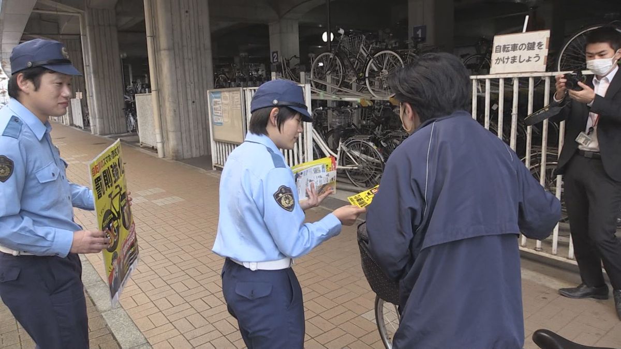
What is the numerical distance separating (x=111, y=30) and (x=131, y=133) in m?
4.08

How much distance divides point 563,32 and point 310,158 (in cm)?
1415

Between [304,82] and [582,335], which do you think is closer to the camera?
[582,335]

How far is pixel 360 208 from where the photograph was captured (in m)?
1.92

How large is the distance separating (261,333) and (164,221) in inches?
182

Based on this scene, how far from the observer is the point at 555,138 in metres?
6.53

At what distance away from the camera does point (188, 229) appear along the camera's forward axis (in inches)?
222

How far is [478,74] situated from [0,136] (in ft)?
28.9

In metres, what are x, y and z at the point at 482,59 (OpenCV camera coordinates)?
(3.66, -2.44, 9.47)

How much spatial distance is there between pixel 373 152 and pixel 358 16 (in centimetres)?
1350

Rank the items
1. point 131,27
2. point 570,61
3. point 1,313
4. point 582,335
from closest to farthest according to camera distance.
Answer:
point 582,335
point 1,313
point 570,61
point 131,27

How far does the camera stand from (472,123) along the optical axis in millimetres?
1471

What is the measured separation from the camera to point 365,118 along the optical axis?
27.8 ft

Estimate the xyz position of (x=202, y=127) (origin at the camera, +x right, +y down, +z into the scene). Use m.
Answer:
(-2.62, -1.13, 10.77)

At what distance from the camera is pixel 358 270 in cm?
425

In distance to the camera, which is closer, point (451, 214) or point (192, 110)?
point (451, 214)

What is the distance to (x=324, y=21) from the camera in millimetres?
19141

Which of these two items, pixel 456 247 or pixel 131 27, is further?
pixel 131 27

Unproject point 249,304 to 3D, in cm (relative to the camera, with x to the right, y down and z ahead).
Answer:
(-25, 53, 179)

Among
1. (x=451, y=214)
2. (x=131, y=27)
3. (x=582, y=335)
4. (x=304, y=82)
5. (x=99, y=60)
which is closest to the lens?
(x=451, y=214)

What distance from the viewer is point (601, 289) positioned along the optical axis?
11.2 feet

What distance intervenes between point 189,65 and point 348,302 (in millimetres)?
8201

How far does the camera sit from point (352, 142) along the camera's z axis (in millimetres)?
7035
